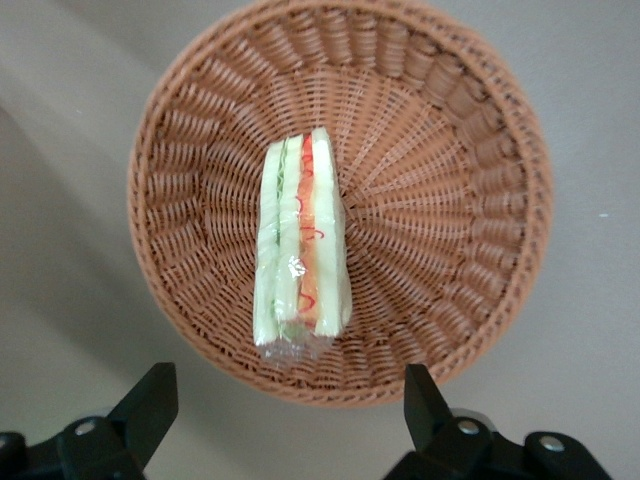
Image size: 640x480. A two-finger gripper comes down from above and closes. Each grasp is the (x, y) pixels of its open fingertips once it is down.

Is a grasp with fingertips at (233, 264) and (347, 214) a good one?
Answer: No

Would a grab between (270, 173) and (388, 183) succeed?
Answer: No

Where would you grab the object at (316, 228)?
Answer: [[241, 306], [363, 269]]

